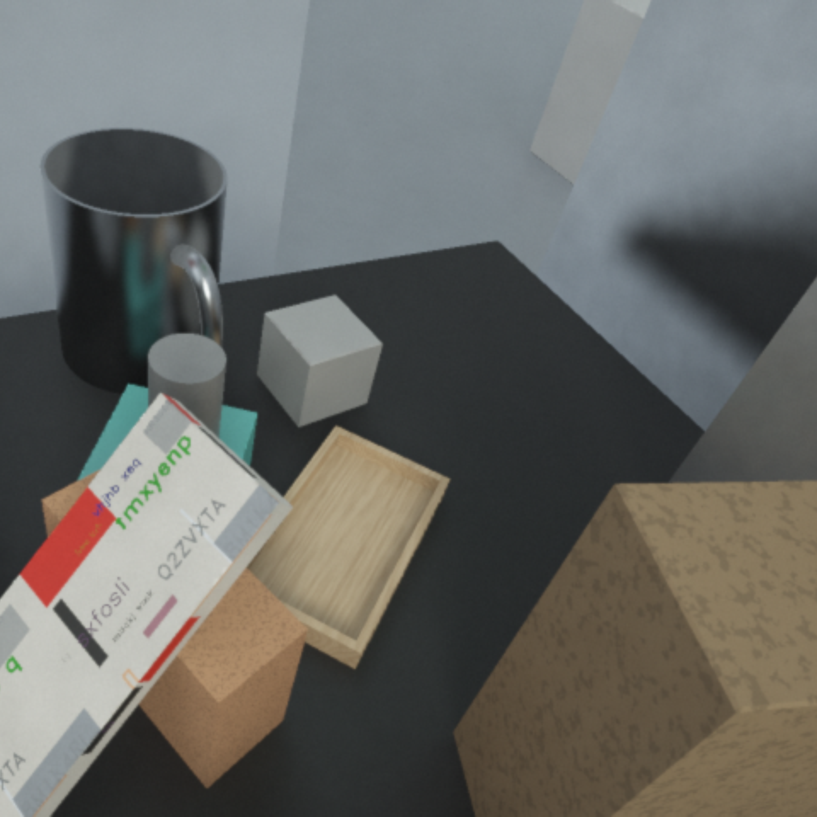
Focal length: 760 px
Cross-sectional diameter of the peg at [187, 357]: 3.0 cm
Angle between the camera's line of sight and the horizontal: 42 degrees
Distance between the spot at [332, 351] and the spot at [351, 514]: 8.0 cm
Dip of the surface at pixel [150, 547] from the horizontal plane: 43 degrees
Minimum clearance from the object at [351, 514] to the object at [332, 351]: 1.6 cm
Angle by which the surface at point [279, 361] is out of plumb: 0 degrees
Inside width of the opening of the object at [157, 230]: 7.8 cm
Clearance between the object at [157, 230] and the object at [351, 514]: 6.1 cm
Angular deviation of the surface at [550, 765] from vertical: 0 degrees
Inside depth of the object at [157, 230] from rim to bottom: 10.0 cm
